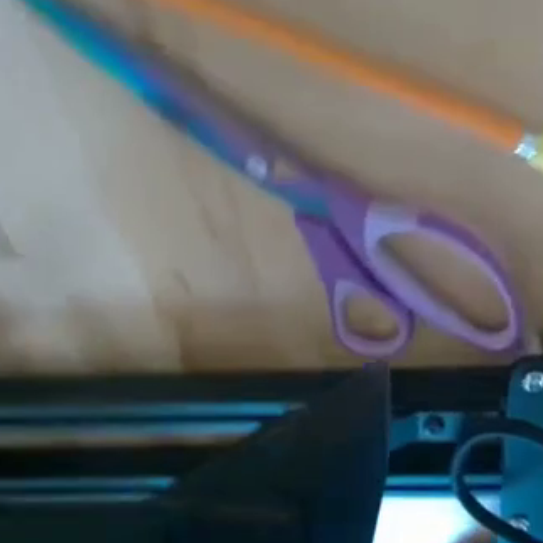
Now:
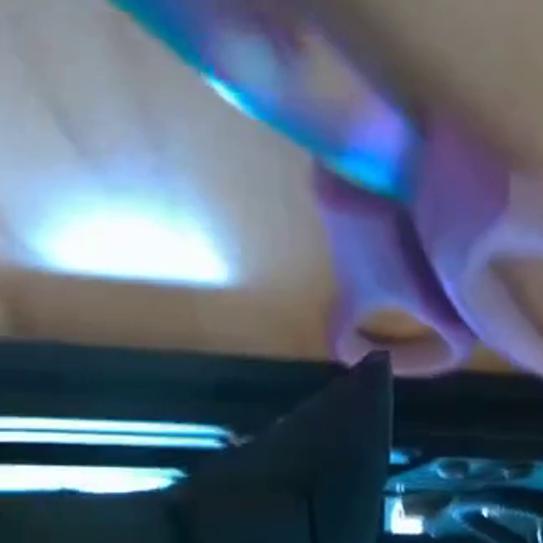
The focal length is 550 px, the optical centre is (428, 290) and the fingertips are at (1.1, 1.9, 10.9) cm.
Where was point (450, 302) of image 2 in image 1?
[381, 282]
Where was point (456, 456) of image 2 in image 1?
[432, 411]
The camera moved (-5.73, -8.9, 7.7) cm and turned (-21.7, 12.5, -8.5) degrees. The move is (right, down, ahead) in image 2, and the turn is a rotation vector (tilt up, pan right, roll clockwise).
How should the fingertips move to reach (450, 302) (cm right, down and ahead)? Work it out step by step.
In image 1: (381, 282)
Lens distortion: small
Without the rotation = (381, 282) rotated by (21.7, -12.5, 8.5) degrees = (264, 38)
Shift in y = 38 - 302 = -264 px
Pixels from centre = 38 - 290 = -252 px
Depth = (focal length · move down - pixels from centre · move ahead) / shift = (550 · (-8.9) - (-252) · 7.7) / (-264) = (-4895 - (-1940.4)) / (-264) = -2954.6 / (-264) = 11.2 cm
Right of the camera = (x - centre x) · depth / focal length = (450 - 428) · 11.2 / 550 = 0.4 cm
Down from the camera = (y - centre y) · depth / focal length = (302 - 290) · 11.2 / 550 = 0.2 cm
From the fingertips = (right, down, depth) - fingertips = (0.4, 0.2, 11.2) - (1.1, 1.9, 10.9) = (-0.7, -1.7, 0.3) cm
Is that point where the fingertips would close? maybe
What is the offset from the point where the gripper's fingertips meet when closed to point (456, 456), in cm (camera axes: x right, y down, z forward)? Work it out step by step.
In image 1: (432, 411)
Lens distortion: small
Without the rotation = (432, 411) rotated by (21.7, -12.5, 8.5) degrees = (307, 190)
Shift in y = 190 - 456 = -266 px
Pixels from centre = 190 - 290 = -100 px
Depth = (focal length · move down - pixels from centre · move ahead) / shift = (550 · (-8.9) - (-100) · 7.7) / (-266) = (-4895 - (-770)) / (-266) = -4125 / (-266) = 15.5 cm
Right of the camera = (x - centre x) · depth / focal length = (456 - 428) · 15.5 / 550 = 0.8 cm
Down from the camera = (y - centre y) · depth / focal length = (456 - 290) · 15.5 / 550 = 4.7 cm
From the fingertips = (right, down, depth) - fingertips = (0.8, 4.7, 15.5) - (1.1, 1.9, 10.9) = (-0.3, 2.8, 4.6) cm
Is that point where the fingertips would close? no
